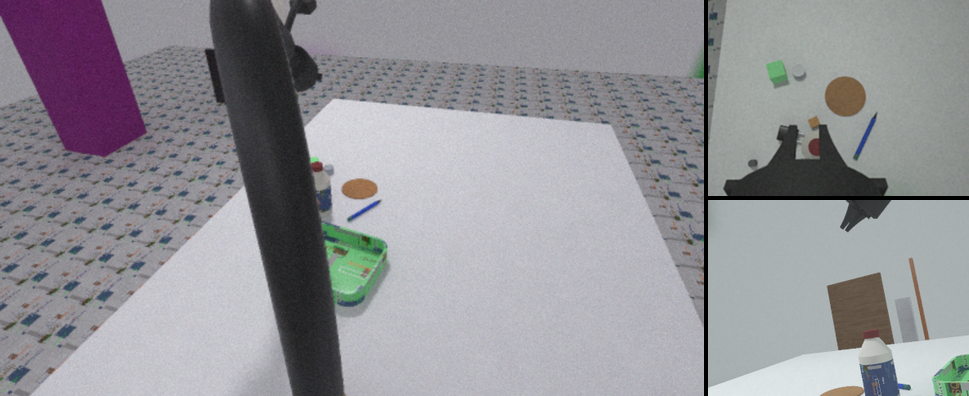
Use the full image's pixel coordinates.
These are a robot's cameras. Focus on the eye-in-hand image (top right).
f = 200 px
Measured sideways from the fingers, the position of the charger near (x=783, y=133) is 6.7 cm to the left.
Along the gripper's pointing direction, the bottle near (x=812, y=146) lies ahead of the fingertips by 11.0 cm.
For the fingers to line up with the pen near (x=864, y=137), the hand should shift 12.2 cm to the right.
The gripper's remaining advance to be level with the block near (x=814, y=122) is 22.7 cm.
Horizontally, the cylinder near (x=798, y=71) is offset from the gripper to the left.
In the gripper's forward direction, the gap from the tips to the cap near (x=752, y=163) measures 15.6 cm.
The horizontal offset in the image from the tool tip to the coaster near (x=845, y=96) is 8.2 cm to the right.
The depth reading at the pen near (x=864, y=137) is 46.1 cm.
